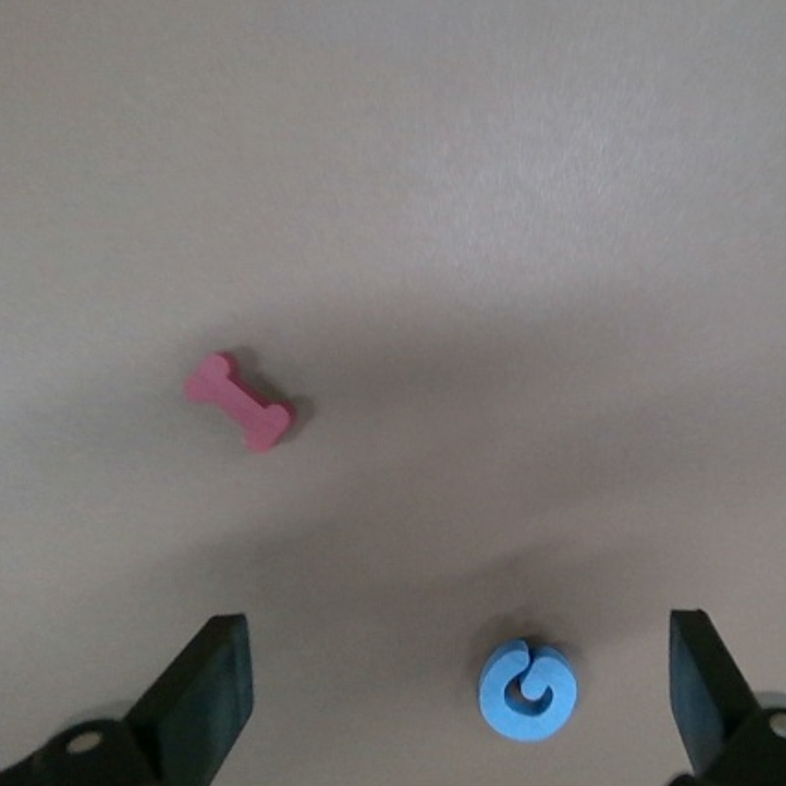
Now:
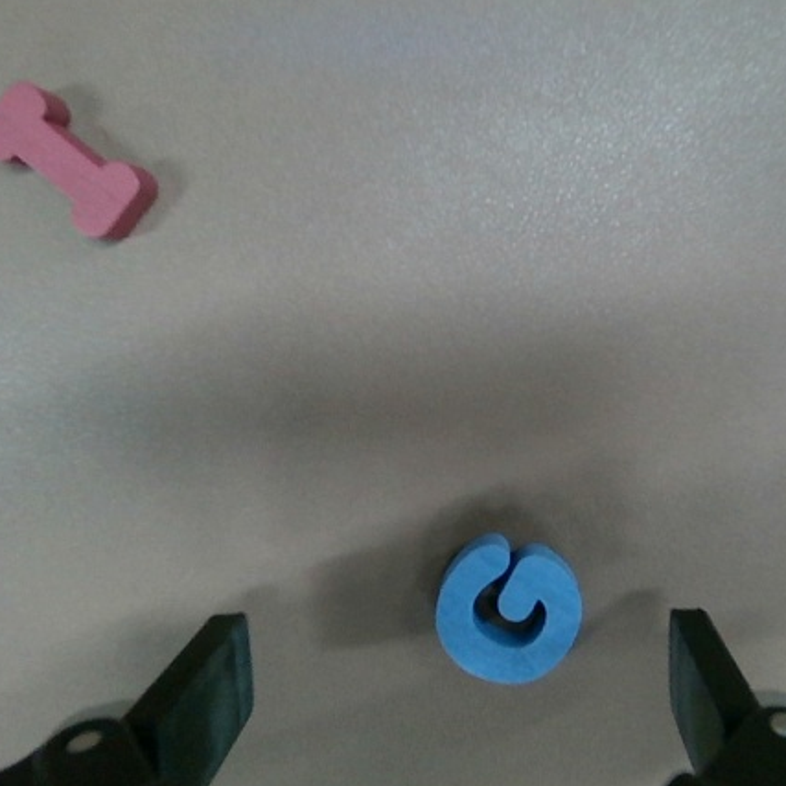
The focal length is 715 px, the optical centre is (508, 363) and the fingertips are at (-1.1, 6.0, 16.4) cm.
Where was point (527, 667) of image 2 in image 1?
[540, 729]
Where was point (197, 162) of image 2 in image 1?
[324, 394]
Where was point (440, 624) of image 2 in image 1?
[482, 702]
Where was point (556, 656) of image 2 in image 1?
[561, 720]
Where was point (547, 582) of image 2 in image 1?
[554, 674]
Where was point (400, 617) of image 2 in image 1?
[452, 695]
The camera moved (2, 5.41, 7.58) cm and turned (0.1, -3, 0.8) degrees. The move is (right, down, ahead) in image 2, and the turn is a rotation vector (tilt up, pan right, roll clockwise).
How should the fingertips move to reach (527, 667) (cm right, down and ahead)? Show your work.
Match in image 1: (540, 729)
Lens distortion: too large to triangulate
Estimated depth ≈ 15.6 cm
Right of the camera = (x - centre x) × depth / focal length = (527 - 508) × 15.6 / 715 = 0.4 cm
Down from the camera = (y - centre y) × depth / focal length = (667 - 363) × 15.6 / 715 = 6.6 cm
Offset = (right, down, depth) - fingertips = (0.4, 6.6, 15.6) - (-1.1, 6.0, 16.4) = (1.5, 0.6, -0.8) cm
Between the fingers? yes
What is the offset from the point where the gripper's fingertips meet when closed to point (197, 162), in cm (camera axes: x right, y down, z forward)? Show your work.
Match in image 1: (324, 394)
Lens distortion: small
Corrected for the turn = (324, 394) rotated by (-0.1, 3, -0.8) degrees = (364, 397)
Parallax in y = 397 - 162 = 235 px
Pixels from centre = 397 - 363 = 34 px
Depth = (focal length × move down - pixels from centre × move ahead) / parallax = (715 × 5.41 - 34 × 7.58) / 235 = (3868.15 - 257.72) / 235 = 3610.43 / 235 = 15.4 cm
Right of the camera = (x - centre x) × depth / focal length = (197 - 508) × 15.4 / 715 = -6.7 cm
Down from the camera = (y - centre y) × depth / focal length = (162 - 363) × 15.4 / 715 = -4.3 cm
Offset = (right, down, depth) - fingertips = (-6.7, -4.3, 15.4) - (-1.1, 6.0, 16.4) = (-5.6, -10.3, -1.0) cm
Between the fingers? no
